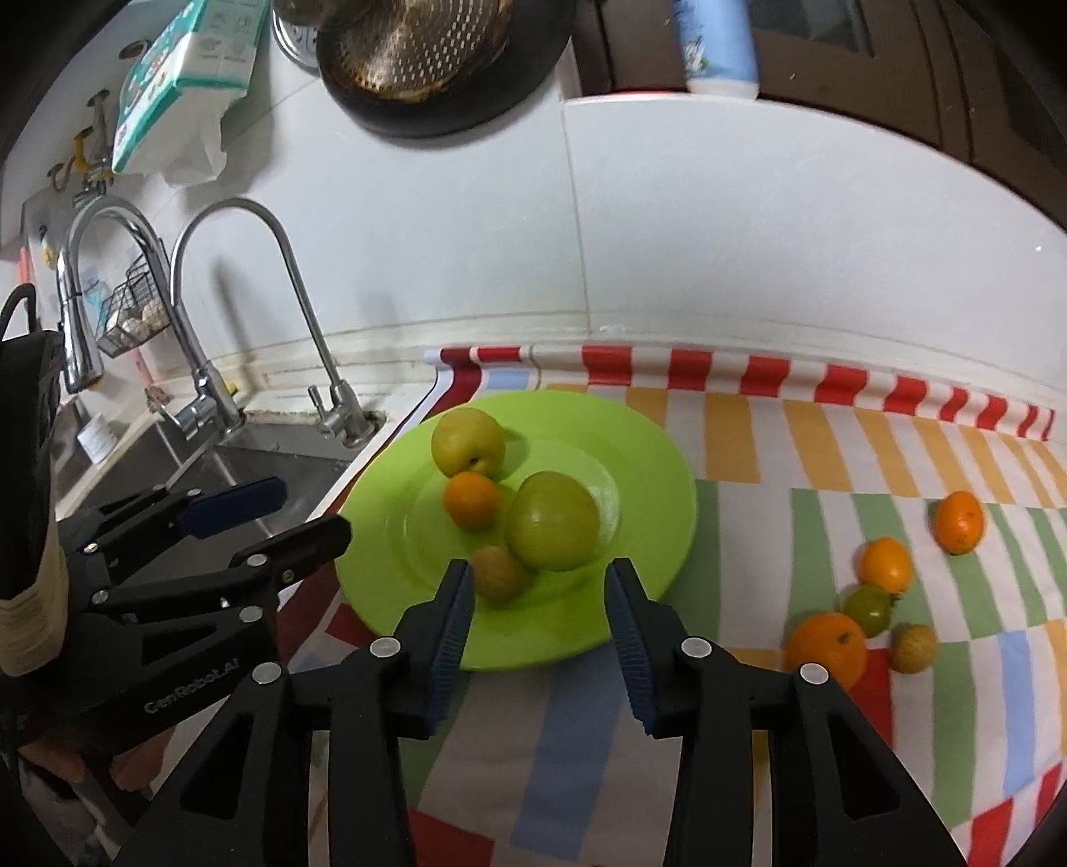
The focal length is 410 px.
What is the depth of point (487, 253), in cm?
32.7
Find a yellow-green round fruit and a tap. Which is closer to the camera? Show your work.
Yellow-green round fruit: at (553, 519), depth ≈ 18.8 cm
Tap: at (346, 419), depth ≈ 36.0 cm
Comparison: 18.8 < 36.0
Closer to the camera: yellow-green round fruit
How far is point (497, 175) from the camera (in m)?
0.275
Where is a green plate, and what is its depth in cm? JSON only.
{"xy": [635, 473], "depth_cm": 24.9}
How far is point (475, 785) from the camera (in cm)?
13.2
